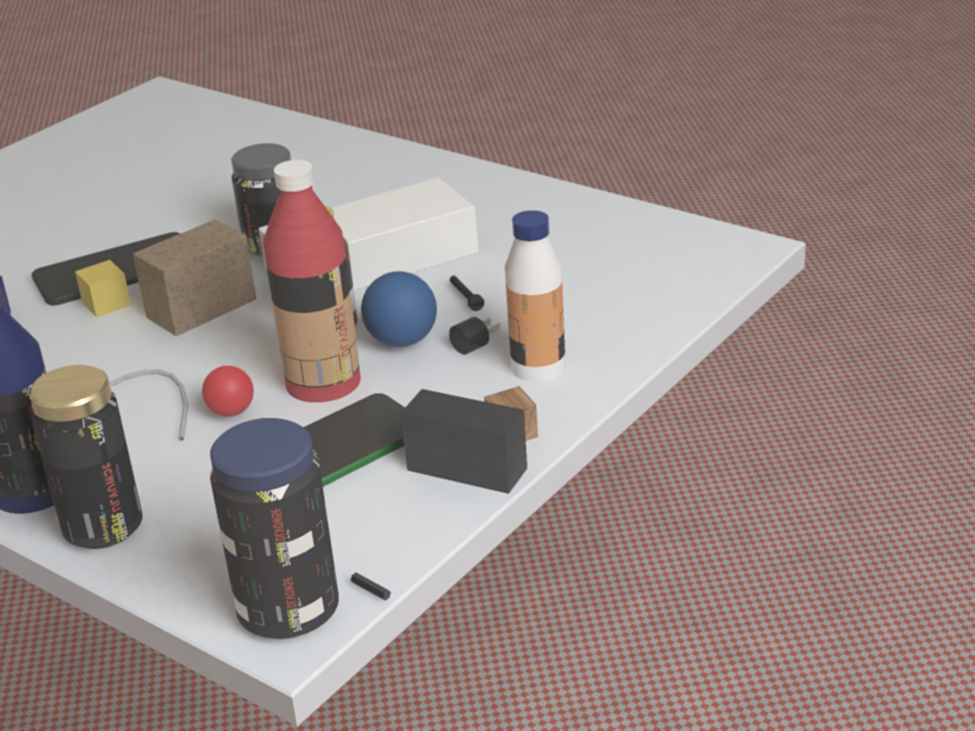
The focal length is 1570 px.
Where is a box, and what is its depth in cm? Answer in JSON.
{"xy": [195, 277], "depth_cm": 141.7}
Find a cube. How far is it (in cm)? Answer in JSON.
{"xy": [103, 288], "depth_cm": 145.7}
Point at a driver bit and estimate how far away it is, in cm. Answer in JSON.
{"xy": [370, 586], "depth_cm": 110.3}
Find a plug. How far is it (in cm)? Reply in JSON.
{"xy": [471, 334], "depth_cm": 135.5}
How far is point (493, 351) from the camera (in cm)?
137.0
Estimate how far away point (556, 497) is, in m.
2.351
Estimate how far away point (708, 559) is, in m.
2.208
